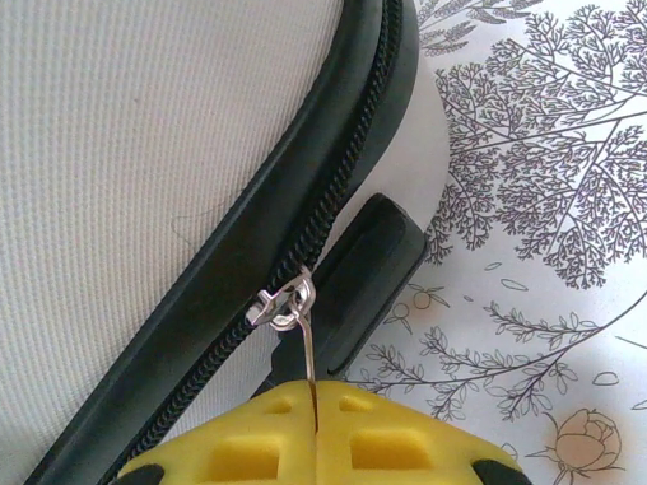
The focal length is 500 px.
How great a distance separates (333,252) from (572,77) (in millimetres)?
125

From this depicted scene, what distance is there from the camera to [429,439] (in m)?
0.071

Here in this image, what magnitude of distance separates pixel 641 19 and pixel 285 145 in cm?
16.2

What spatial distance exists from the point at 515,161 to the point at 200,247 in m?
0.140

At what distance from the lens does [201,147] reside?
0.076m

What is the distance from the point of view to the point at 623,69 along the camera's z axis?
0.569ft

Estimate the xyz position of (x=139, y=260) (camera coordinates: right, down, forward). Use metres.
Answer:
(-0.029, 0.003, 0.076)

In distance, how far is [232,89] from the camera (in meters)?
0.077

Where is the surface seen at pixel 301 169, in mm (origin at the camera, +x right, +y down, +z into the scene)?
(-4, -13, 88)

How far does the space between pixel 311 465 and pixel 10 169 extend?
0.052 meters

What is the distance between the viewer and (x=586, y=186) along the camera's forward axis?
0.559 ft

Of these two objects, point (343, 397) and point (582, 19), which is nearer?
point (343, 397)

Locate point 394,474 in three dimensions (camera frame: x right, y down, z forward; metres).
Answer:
(0.009, 0.029, 0.063)

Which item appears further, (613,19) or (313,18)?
(613,19)

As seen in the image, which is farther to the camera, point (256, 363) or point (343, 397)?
point (256, 363)

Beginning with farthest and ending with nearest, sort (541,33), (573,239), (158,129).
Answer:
(541,33) > (573,239) > (158,129)

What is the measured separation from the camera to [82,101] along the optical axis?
62 mm

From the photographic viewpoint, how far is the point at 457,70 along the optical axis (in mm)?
204

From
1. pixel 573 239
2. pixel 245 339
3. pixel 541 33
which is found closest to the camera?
pixel 245 339

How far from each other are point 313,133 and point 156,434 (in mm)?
61

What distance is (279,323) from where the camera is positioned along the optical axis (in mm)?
93

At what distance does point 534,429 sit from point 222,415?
0.401 ft

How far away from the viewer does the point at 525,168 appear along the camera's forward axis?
0.182 meters
